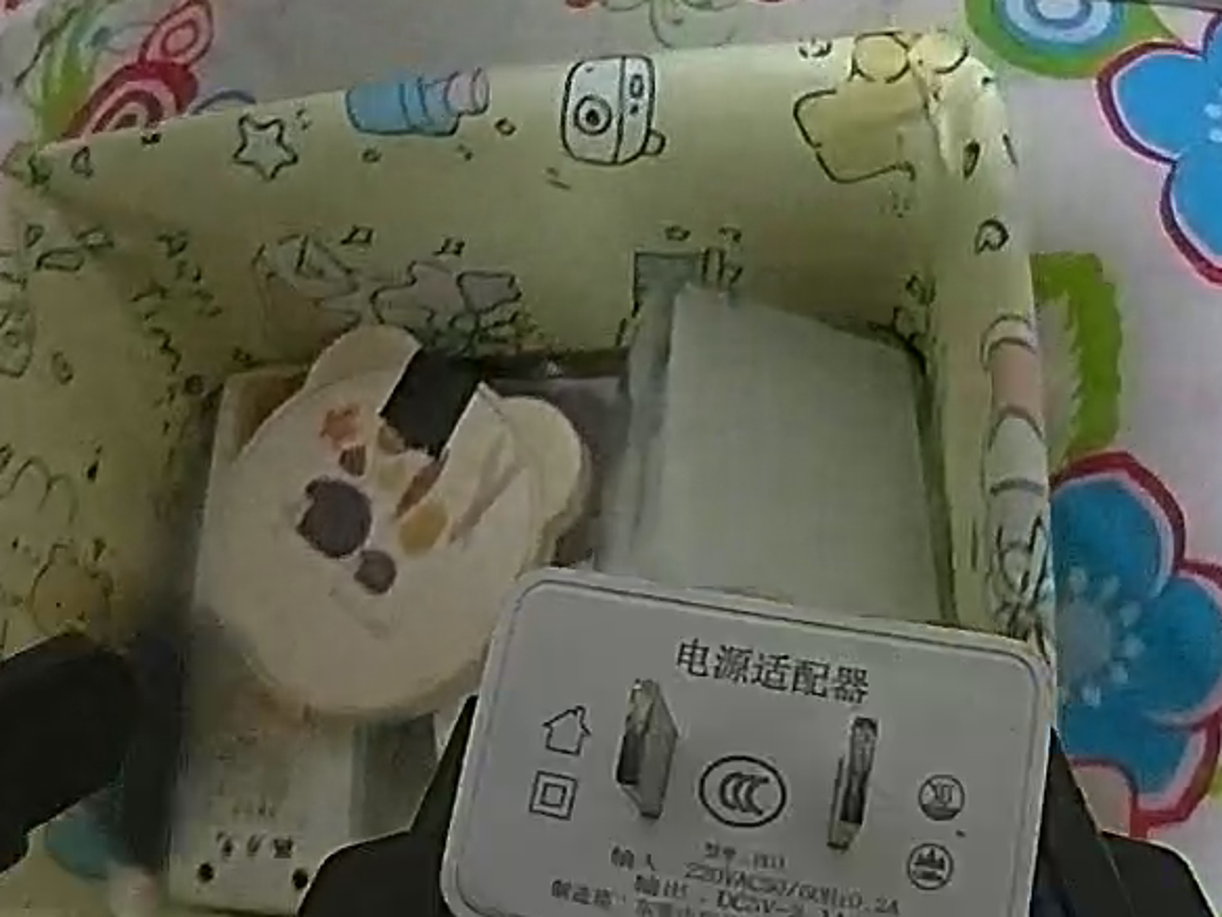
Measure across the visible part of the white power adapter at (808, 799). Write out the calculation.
Physical span ~ 4.0 cm
Endpoints: (470, 747), (1037, 835)
Apparent span = sqrt((1037 - 470)**2 + (835 - 747)**2) = 574 px
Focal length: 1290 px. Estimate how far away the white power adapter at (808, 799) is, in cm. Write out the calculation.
Depth = focal length * physical span / apparent span = 1290 * 4.0 / 574 = 9.0 cm
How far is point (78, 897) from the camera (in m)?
0.224
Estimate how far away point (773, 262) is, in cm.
25.3
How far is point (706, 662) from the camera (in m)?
0.088
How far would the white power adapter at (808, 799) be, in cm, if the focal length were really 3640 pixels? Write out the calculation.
Depth = focal length * physical span / apparent span = 3640 * 4.0 / 574 = 25.4 cm
